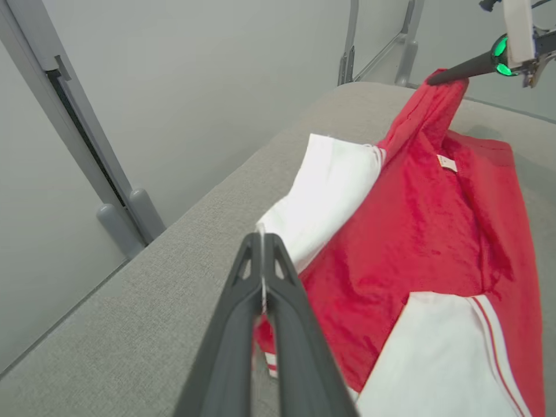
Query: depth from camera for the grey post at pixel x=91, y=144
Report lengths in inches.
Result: Somewhere near 18.5 in.
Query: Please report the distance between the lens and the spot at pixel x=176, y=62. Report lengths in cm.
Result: It's roughly 53.0 cm from the lens.
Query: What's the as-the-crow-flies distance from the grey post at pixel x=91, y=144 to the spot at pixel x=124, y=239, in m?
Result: The distance is about 0.212 m.
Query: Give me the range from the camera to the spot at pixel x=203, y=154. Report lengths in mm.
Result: Looks like 690 mm.
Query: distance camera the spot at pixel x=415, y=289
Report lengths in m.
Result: It's 0.255 m away.
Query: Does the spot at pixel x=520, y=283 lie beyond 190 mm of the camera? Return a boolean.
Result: True
